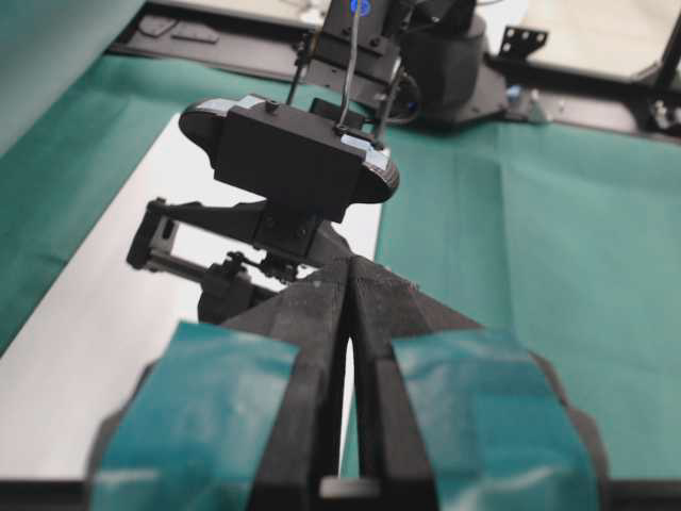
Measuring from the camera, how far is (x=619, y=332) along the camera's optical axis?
1.623 ft

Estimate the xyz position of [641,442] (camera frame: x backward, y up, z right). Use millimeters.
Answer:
(-414, -117, 192)

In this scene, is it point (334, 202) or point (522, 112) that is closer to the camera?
point (334, 202)

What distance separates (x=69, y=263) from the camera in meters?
0.49

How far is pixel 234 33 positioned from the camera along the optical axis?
0.90 meters

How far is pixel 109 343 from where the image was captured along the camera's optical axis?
0.43 metres

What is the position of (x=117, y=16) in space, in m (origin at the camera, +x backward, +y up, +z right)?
(-0.836, 0.291, -0.261)

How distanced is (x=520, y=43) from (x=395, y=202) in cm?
41.3

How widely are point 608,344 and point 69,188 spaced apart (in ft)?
1.44

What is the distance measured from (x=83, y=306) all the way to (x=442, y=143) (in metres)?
0.41

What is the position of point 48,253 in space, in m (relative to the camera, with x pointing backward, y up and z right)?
(-0.492, -0.002, -0.204)

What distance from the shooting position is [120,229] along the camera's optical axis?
52.4 cm

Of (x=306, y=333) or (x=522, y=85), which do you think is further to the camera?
(x=522, y=85)

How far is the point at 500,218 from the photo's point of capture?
0.60 metres

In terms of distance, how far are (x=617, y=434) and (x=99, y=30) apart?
2.258 feet

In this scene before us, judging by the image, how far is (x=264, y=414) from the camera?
0.226ft

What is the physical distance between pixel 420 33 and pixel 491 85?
0.453ft

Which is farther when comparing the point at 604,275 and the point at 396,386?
the point at 604,275

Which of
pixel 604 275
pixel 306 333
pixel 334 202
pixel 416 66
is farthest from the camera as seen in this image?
pixel 416 66

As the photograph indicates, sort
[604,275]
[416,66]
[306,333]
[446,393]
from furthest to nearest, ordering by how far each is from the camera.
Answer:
[416,66] > [604,275] > [306,333] > [446,393]

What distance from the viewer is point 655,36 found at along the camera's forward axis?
11.830 feet

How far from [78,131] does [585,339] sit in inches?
18.96

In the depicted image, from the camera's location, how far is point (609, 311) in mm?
513
